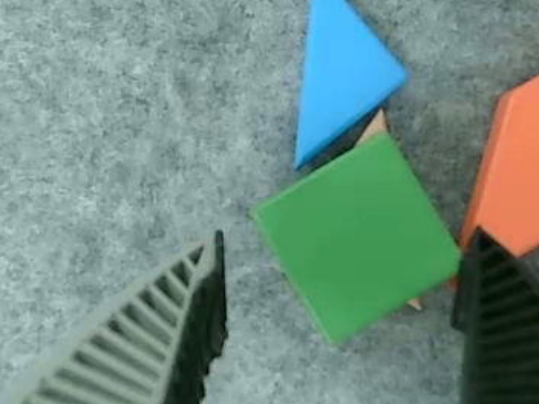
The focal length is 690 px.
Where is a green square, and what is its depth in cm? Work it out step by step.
Pixel: (360, 241)
Endpoints: (289, 279), (426, 197)
Apparent size = sqrt((426 - 289)**2 + (279 - 197)**2) = 160 px
Real size ~ 3.2 cm
Depth = focal length * real size / apparent size = 690 * 3.2 / 160 = 13.8 cm
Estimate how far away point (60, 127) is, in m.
0.151
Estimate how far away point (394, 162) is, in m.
0.140
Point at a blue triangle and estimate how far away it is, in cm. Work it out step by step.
Pixel: (351, 69)
Endpoints: (306, 68), (405, 78)
Apparent size = sqrt((405 - 306)**2 + (78 - 68)**2) = 100 px
Real size ~ 2.1 cm
Depth = focal length * real size / apparent size = 690 * 2.1 / 100 = 14.5 cm
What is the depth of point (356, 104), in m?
0.146
